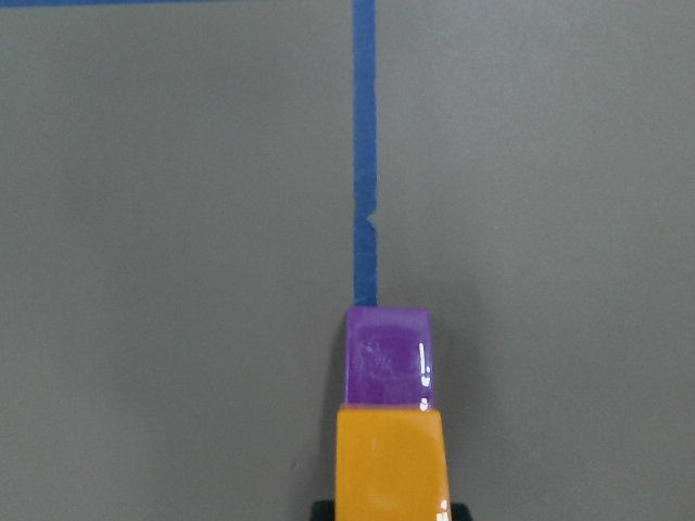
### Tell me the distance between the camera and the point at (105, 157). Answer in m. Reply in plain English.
The camera depth at the point at (105, 157) is 0.217 meters.

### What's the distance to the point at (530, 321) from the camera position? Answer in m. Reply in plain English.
The camera is separated from the point at (530, 321) by 0.206 meters.

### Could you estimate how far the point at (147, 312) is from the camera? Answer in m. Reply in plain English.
Measured from the camera, the point at (147, 312) is 0.210 meters away.

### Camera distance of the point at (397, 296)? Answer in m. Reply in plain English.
The camera's distance to the point at (397, 296) comes out to 0.208 meters.

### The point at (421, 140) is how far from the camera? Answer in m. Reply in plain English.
From the viewpoint of this photo, the point at (421, 140) is 0.214 meters away.

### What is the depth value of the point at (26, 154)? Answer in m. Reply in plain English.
In camera coordinates, the point at (26, 154) has a depth of 0.218 meters.

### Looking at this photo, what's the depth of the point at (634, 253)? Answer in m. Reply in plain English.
Along the camera's viewing axis, the point at (634, 253) is 0.208 meters out.

